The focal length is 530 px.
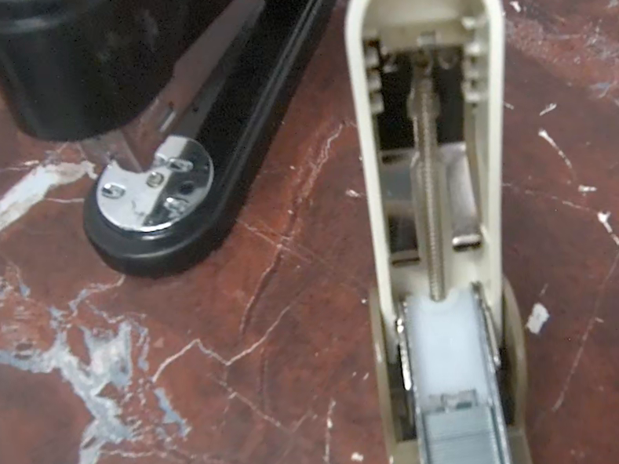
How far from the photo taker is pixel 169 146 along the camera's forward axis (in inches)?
5.97

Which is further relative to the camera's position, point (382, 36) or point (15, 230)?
point (15, 230)

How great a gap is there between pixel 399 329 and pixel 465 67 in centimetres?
4.5

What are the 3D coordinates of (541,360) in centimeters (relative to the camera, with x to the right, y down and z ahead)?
(5.2, 2.7, 10.9)

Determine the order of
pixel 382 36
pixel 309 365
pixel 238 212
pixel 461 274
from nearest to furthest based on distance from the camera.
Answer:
pixel 382 36 < pixel 461 274 < pixel 309 365 < pixel 238 212

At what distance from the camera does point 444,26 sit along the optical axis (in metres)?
0.076

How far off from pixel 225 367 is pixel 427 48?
3.18 inches

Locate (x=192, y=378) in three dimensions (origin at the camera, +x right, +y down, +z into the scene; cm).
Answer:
(-2.5, 3.1, 12.6)

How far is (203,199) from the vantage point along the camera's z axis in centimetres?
14.1

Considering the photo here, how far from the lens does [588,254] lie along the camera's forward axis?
120 mm

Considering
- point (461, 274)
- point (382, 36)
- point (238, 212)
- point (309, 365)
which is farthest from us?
point (238, 212)

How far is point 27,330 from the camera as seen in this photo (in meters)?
0.143

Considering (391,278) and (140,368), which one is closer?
(391,278)

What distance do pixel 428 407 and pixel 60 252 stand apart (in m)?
0.106

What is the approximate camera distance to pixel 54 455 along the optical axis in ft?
0.406

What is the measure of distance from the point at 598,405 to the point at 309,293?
0.070 metres

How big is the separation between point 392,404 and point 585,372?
46mm

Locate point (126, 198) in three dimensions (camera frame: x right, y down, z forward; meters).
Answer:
(-0.043, -0.007, 0.145)

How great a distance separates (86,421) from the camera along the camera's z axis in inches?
4.97

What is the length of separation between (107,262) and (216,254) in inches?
1.00

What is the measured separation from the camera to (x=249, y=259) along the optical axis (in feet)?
0.460

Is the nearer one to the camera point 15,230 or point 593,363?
point 593,363

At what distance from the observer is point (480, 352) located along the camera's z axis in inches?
3.65
